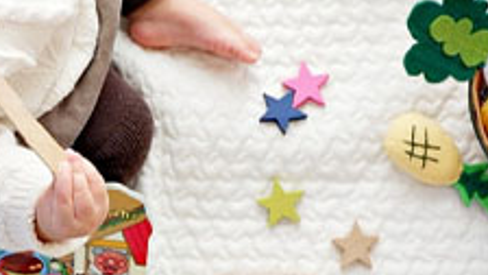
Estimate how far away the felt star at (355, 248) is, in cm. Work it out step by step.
Edges: (356, 221), (355, 268)
Real size ≈ 4.2 cm
Size in the image = √((356 - 355)² + (268 - 221)²) = 47 px
Focal length ≈ 1140 px
Distance = focal length × real size / size in the image = 1140 × 4.2 / 47 = 101.9 cm
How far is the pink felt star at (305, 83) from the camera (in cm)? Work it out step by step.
Edges: (282, 82), (328, 82)
Real size ≈ 4.2 cm
Size in the image = 328 - 282 = 46 px
Distance = focal length × real size / size in the image = 1140 × 4.2 / 46 = 104.1 cm
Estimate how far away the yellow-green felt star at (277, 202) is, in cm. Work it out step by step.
Edges: (274, 177), (274, 226)
Real size ≈ 4.4 cm
Size in the image = 226 - 177 = 49 px
Distance = focal length × real size / size in the image = 1140 × 4.4 / 49 = 102.4 cm
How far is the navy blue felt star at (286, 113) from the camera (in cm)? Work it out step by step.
Edges: (260, 116), (307, 116)
Real size ≈ 4.3 cm
Size in the image = 307 - 260 = 47 px
Distance = focal length × real size / size in the image = 1140 × 4.3 / 47 = 104.3 cm
